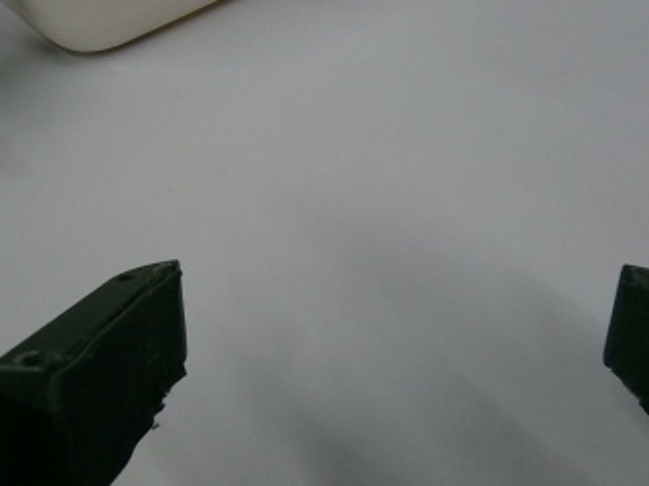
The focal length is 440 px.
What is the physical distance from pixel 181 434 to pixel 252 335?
3.5 cm

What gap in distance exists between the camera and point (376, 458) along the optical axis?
0.117m

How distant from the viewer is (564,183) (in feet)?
0.544

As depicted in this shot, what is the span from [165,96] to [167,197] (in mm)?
80

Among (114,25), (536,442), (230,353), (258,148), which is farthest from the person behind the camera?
(114,25)

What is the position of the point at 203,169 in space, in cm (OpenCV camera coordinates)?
(-5.4, -3.3, 20.1)

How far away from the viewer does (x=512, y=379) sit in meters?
0.124

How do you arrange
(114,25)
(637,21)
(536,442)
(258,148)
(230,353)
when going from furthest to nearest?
(114,25), (637,21), (258,148), (230,353), (536,442)

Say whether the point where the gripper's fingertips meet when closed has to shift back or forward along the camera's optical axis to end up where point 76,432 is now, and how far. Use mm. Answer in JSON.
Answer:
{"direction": "back", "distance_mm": 52}

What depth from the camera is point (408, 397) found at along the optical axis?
12.6 cm

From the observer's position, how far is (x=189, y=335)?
0.492 feet

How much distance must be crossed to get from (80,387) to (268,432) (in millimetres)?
76

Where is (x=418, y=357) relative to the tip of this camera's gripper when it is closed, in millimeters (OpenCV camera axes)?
(13, 28, 21)

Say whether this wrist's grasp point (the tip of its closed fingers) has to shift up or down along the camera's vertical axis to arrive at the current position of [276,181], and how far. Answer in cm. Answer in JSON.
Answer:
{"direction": "up", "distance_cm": 3.3}

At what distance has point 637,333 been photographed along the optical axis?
7.7 centimetres

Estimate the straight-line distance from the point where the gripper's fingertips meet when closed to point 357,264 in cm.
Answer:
4.5

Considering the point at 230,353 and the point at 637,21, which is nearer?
the point at 230,353

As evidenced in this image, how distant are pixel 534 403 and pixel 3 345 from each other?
0.174 meters

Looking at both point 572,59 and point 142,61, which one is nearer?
point 572,59

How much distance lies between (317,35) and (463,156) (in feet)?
0.440

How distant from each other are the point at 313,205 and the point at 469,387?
9.1 cm

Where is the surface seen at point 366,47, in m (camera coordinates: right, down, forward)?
(0.024, -0.110, 0.247)

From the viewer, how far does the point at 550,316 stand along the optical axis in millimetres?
134

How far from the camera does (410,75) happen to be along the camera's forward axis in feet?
0.737

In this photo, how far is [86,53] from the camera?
0.285 meters

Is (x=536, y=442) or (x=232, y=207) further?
(x=232, y=207)

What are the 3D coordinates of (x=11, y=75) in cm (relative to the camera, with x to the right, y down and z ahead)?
(-19.1, -10.2, 28.0)
